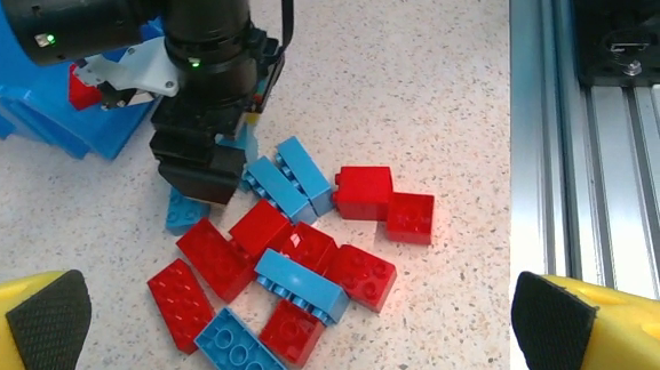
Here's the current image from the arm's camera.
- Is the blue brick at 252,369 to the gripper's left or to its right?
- That's left.
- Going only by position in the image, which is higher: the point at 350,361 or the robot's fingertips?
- The robot's fingertips are higher in the image.
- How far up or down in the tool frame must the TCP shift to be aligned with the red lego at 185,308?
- You'd move 19.2 centimetres down.
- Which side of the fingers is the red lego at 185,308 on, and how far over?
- Should be 8.4 centimetres to the left.
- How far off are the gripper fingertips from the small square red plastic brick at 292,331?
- It measures 22.6 centimetres.
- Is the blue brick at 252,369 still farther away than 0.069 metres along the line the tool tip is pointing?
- yes
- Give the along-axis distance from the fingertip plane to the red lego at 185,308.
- 16.5 centimetres ahead.
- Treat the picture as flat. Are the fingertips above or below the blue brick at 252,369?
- In the picture, the fingertips are above the blue brick at 252,369.
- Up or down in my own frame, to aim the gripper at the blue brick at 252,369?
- Go down.
